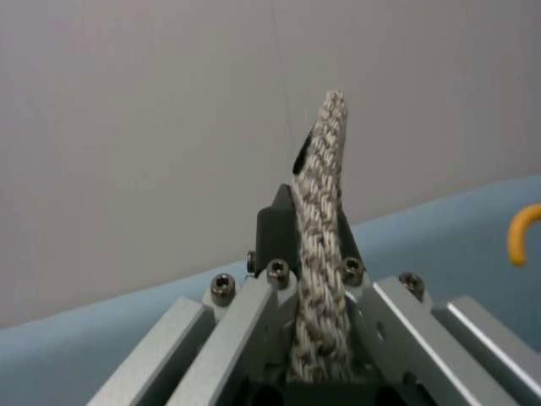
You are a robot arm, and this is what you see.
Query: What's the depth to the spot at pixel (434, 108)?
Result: Roughly 28.1 in from the viewpoint.
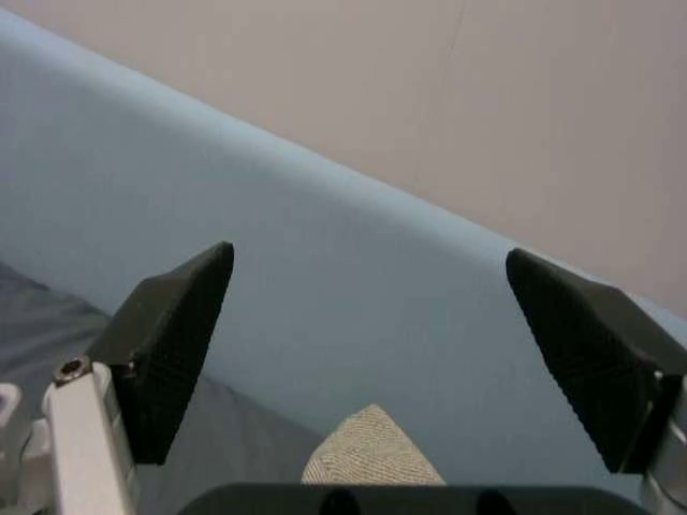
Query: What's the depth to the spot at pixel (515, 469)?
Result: Roughly 25.8 in from the viewpoint.
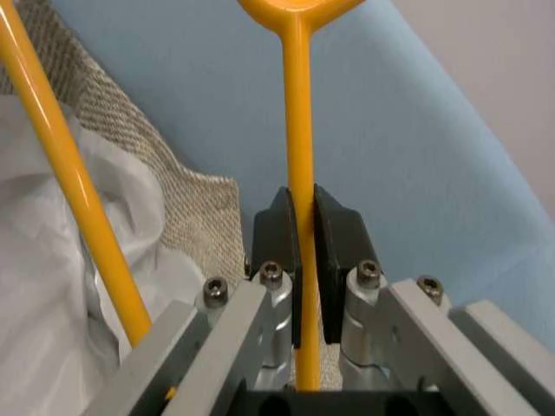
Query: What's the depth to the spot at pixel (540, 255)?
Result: Roughly 17.9 in from the viewpoint.
